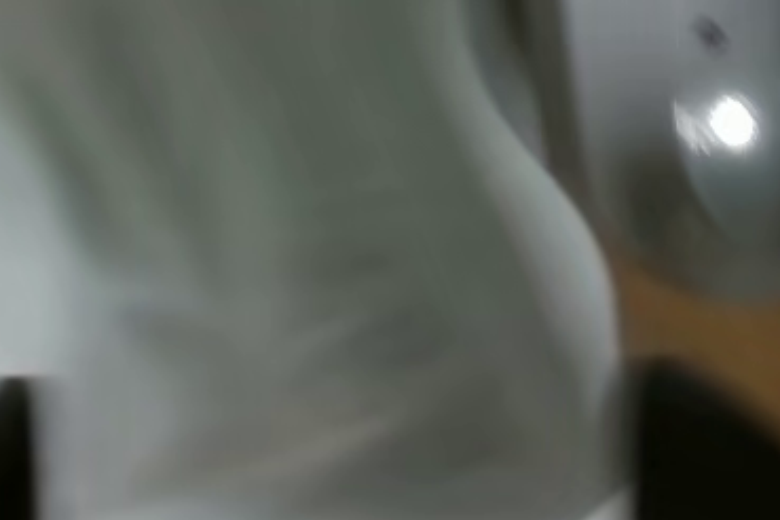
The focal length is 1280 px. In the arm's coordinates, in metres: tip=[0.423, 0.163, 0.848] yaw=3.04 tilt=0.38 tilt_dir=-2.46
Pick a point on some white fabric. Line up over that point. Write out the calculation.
White fabric: pixel (28, 41)
Where the gripper would land: (123, 228)
Gap right in the image ~ -0.016 m
Gap up in the image ~ 0.035 m
Image right, in the arm's axes = (cos(yaw), sin(yaw)) = (cos(3.04), sin(3.04)) = (-0.995, 0.101)
Image up, in the arm's axes = (-sin(yaw), cos(yaw)) = (-0.101, -0.995)
Move = gap right * image right + gap up * image up = -0.016 * (-0.995, 0.101) + 0.035 * (-0.101, -0.995) = (0.012, -0.036) m
New position = tip + move = (0.423, 0.163) + (0.012, -0.036) = (0.435, 0.127) m
Distance to move = sqrt(0.012**2 + (-0.036)**2) = 0.038 m
Lined up to begin with (within 0.02 m)? 0.038 >= 0.02, so no
